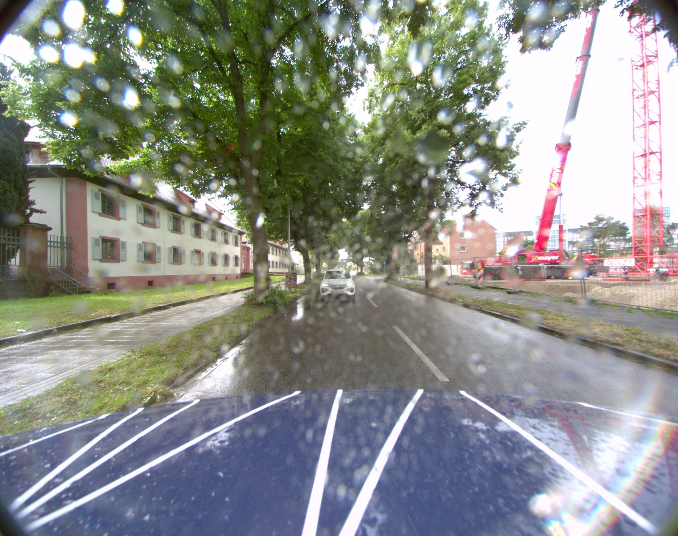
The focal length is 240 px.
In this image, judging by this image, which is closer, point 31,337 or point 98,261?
point 31,337

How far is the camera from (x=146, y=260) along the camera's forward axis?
19119mm

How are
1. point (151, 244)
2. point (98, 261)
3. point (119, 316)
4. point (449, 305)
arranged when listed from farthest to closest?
point (151, 244) → point (98, 261) → point (449, 305) → point (119, 316)

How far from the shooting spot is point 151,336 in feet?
18.4

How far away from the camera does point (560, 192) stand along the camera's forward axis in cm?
3017

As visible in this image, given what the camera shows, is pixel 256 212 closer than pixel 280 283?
Yes

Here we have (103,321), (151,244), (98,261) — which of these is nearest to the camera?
(103,321)

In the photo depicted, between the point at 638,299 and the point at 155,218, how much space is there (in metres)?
36.7

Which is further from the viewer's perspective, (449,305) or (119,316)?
(449,305)

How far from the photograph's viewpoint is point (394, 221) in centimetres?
2383

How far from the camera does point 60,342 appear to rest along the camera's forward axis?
5.24 metres

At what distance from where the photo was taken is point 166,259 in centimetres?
2094

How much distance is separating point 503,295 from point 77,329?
53.3ft

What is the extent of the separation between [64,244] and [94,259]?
151 cm

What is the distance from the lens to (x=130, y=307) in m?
8.33

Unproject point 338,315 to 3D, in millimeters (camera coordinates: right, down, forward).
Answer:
(-25, 1664, 8298)

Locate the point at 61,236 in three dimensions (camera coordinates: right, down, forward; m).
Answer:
(-16.02, -1.80, 13.89)

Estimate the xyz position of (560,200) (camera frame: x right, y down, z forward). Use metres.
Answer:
(28.17, -8.54, 30.17)

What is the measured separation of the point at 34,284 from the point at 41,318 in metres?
8.72

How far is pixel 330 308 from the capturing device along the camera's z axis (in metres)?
9.77

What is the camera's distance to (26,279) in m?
11.8

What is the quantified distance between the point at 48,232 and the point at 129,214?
5389 mm

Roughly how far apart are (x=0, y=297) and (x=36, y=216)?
19.0ft
